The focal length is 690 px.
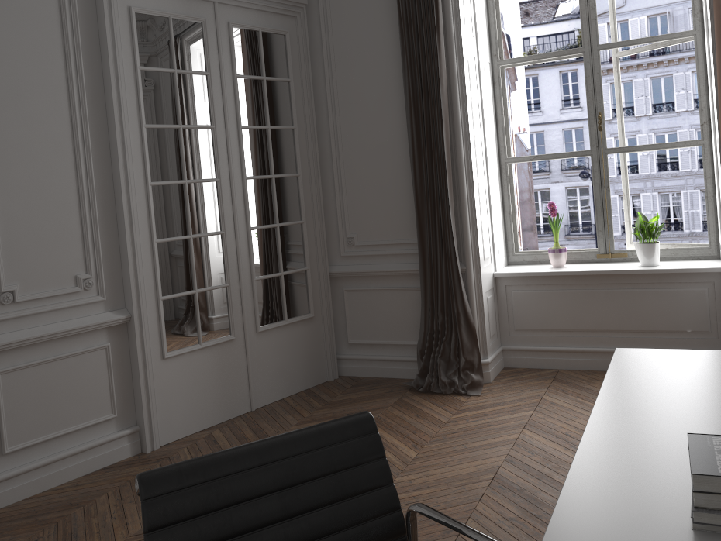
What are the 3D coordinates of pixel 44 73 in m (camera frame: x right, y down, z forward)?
(-1.65, -1.03, 3.52)

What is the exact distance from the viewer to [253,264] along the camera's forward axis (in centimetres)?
452

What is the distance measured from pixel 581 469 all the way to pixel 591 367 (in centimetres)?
343

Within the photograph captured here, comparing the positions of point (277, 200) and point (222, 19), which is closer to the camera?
point (222, 19)

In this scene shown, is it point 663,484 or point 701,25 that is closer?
point 663,484

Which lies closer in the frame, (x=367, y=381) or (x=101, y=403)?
(x=101, y=403)

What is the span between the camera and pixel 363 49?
187 inches

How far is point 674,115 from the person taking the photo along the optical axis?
7.09m

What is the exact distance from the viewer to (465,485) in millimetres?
3192

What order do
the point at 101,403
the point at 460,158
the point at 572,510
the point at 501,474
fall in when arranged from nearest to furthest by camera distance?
the point at 572,510 < the point at 501,474 < the point at 101,403 < the point at 460,158

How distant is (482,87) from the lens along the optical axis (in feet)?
15.7

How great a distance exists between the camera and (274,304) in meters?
4.67

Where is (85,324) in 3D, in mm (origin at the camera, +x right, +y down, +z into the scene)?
(-1452, 281, 3694)

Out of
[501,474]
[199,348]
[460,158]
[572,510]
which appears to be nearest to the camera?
[572,510]

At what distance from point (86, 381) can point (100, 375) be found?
81mm

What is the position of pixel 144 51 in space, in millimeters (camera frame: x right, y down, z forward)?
(-1249, -1263, 3883)

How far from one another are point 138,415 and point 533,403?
7.54ft

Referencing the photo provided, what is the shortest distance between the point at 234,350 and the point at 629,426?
10.2ft

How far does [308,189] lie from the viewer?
4.89m

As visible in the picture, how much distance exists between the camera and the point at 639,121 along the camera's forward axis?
7270mm

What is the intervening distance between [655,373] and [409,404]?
2421 millimetres

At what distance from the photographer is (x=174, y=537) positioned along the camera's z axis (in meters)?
1.22

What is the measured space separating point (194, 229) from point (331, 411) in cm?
141
